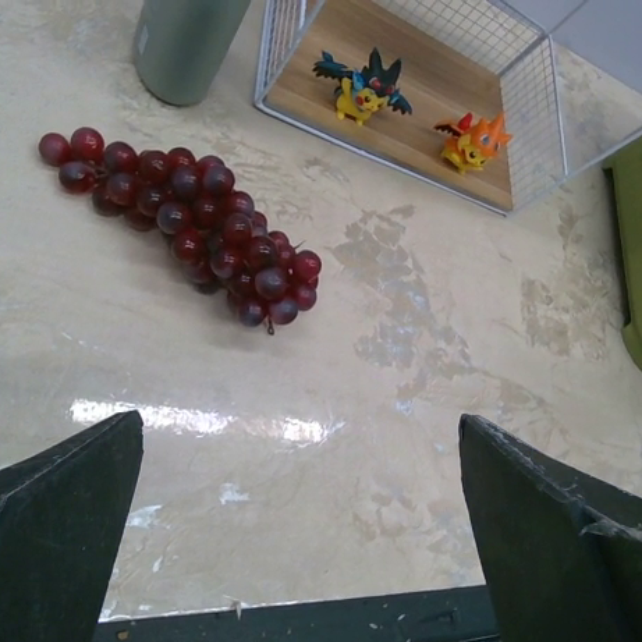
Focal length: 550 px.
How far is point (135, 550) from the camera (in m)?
0.317
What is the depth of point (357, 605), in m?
0.378
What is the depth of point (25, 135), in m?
0.353
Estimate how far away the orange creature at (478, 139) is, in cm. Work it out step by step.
Actual span ≈ 5.9 cm
Opposite edges: (441, 151), (503, 132)
Apparent span = √((503 − 441)² + (151 − 132)²) = 65 px
Distance = focal length × actual span ÷ apparent span = 550 × 5.9 ÷ 65 = 49.9 cm
